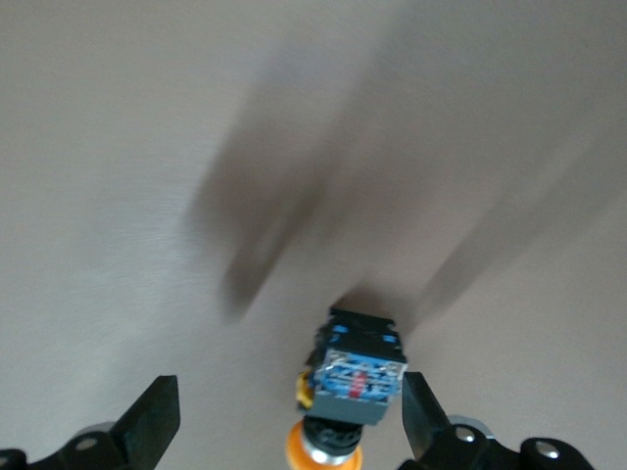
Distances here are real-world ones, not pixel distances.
What's the as-the-crow-flies distance from the point at column 24, row 159 to the point at column 533, row 159? Answer: ~195 millimetres
Find the depth of the point at column 362, row 106. Answer: ~136 millimetres
Which is nearer to us in this shot, the point at column 24, row 159 or the point at column 182, row 355? Answer: The point at column 24, row 159
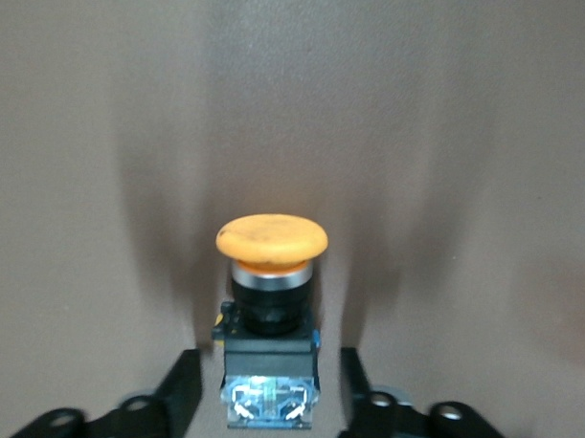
What's the as-the-crow-flies distance from the point at column 572, row 335 to the point at column 332, row 147? Answer: ~132 millimetres
Find the depth of the point at column 30, row 83. Answer: ~137 millimetres
Which is nearer to us in this shot, the point at column 572, row 335 or the point at column 245, row 291? Answer: The point at column 245, row 291
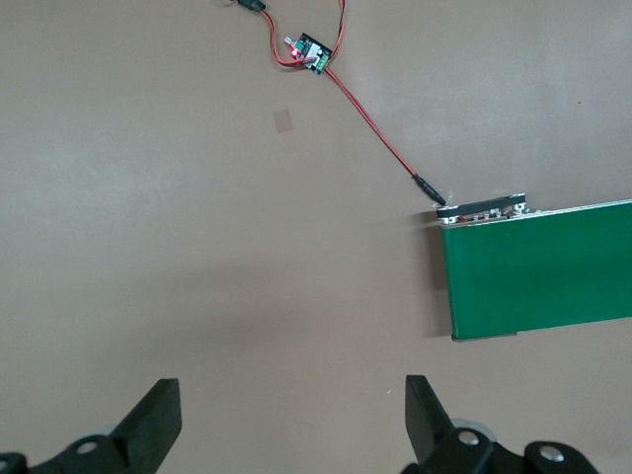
What's the as-the-crow-flies distance from the point at column 182, row 283 to the point at column 77, row 223? Answer: ~184 millimetres
Find the depth of the point at column 148, row 35. Answer: ~533 millimetres
